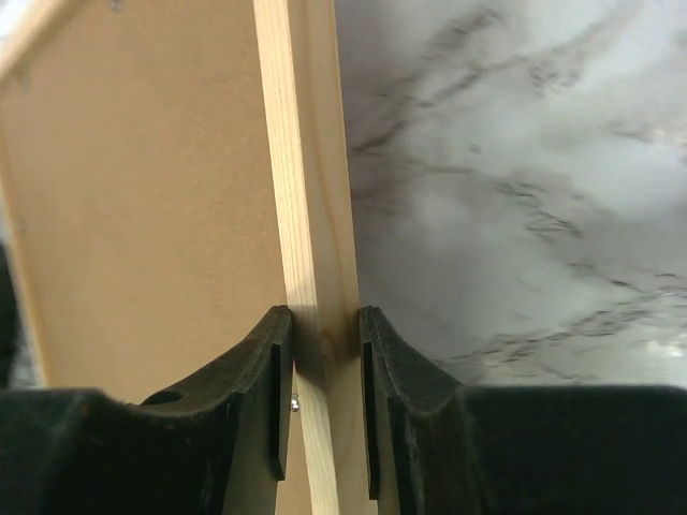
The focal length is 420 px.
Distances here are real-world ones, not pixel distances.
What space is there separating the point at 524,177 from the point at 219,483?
161mm

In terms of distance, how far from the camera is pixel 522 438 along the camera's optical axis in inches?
1.23

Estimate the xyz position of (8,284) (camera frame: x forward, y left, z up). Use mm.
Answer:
(464, 377, -28)

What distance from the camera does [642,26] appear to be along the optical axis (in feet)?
0.483

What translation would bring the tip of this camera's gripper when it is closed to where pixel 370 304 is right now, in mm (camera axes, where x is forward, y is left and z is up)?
(77, -19, -4)

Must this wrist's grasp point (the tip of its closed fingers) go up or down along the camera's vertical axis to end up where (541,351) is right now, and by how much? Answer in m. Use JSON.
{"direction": "down", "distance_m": 0.021}

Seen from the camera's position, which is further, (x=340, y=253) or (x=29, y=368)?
(x=29, y=368)

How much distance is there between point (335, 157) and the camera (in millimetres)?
139

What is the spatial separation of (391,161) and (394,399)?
0.153m

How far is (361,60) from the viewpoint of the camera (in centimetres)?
20.1

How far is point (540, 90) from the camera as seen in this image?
0.544 feet

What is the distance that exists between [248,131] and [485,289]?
0.125 m

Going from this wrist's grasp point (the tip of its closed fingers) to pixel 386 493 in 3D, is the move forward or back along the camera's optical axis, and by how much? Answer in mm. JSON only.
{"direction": "back", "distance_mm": 81}

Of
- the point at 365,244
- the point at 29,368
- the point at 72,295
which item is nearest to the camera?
the point at 365,244

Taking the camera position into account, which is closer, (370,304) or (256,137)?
(256,137)

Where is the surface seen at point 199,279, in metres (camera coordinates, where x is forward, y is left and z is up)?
(0.214, 0.075, -0.010)

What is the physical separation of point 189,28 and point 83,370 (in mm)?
280

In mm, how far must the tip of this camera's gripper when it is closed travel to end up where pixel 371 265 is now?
76

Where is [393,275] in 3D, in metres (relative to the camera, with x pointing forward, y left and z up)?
(0.216, -0.024, -0.008)

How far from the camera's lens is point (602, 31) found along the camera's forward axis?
0.153 meters

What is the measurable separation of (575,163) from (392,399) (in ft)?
0.462

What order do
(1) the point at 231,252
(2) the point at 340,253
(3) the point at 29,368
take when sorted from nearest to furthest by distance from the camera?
(2) the point at 340,253, (1) the point at 231,252, (3) the point at 29,368

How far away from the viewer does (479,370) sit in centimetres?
20.2

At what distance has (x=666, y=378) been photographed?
0.542 ft

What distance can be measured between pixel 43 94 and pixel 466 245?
0.303 metres

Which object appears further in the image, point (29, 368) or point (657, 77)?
point (29, 368)

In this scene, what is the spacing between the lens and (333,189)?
0.138m
